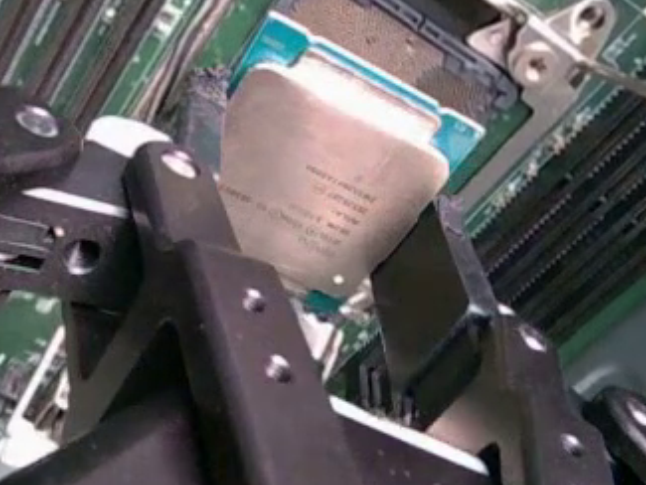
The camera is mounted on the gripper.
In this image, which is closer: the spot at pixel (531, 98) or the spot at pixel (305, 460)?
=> spot at pixel (305, 460)
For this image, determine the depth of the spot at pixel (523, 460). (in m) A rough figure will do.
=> 0.09
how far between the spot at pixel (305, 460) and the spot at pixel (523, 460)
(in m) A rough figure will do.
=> 0.03
